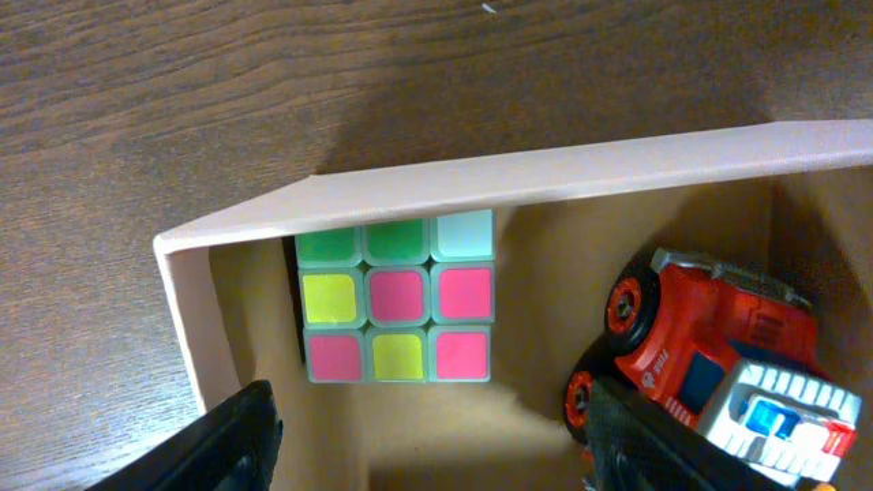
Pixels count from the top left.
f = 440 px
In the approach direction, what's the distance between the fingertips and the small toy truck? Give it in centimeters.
4.3
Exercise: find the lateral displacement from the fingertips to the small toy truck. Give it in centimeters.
right by 8.8
